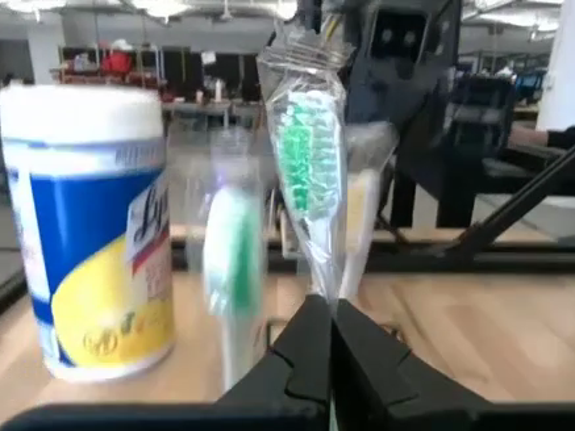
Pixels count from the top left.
What's the actual width across the white cap @ (51,113) (inches)? Leave out the unit. 1.5
